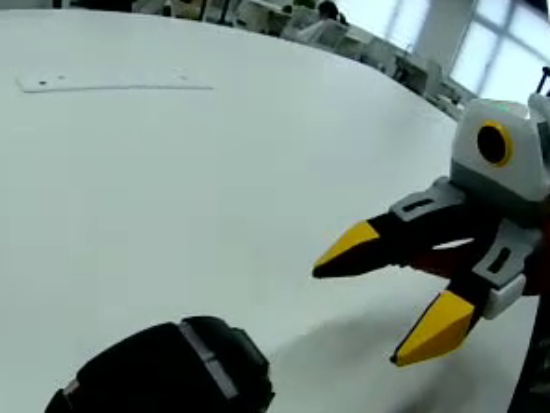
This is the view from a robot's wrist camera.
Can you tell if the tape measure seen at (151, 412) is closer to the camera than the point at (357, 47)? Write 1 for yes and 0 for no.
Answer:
1
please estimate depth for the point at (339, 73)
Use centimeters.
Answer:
121.6
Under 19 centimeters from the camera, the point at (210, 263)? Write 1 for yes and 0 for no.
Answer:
0
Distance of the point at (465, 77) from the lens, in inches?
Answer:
190.6
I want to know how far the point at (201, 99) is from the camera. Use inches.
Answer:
21.1
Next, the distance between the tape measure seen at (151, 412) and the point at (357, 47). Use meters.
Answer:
5.363
